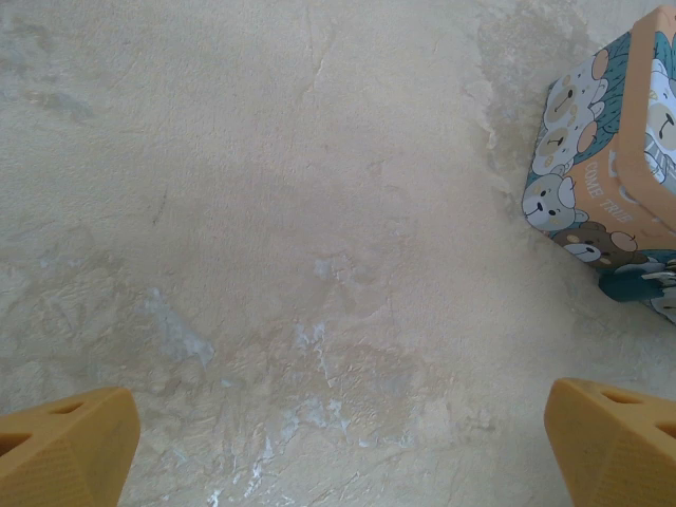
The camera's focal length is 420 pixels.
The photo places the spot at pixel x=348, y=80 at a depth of 22.0 cm.
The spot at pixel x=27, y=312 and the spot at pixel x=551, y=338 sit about 25.0 cm from each other.
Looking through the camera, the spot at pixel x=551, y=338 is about 23.6 cm away.
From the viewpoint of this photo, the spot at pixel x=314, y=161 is 20.0 cm away.
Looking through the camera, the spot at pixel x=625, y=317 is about 26.7 cm away.
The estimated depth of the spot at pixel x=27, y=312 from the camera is 14.1 cm.
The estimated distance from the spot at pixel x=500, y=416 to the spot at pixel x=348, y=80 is 19.1 cm.
